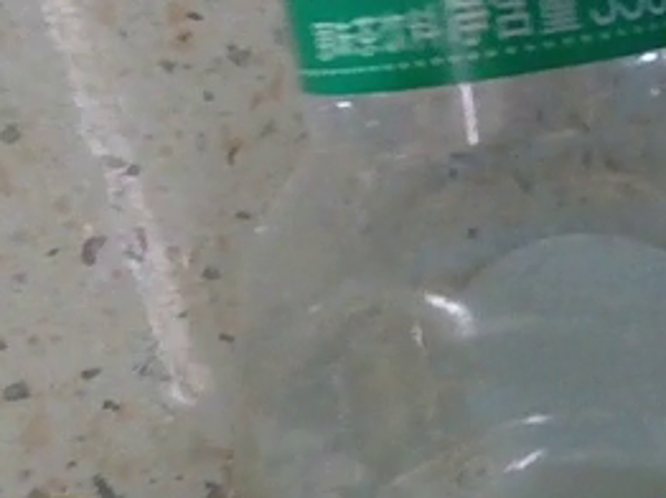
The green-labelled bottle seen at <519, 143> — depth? 0.070 m
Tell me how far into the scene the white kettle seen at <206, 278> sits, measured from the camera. not in this picture
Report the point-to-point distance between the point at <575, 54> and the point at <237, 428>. 0.082 m
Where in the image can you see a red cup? not in the image
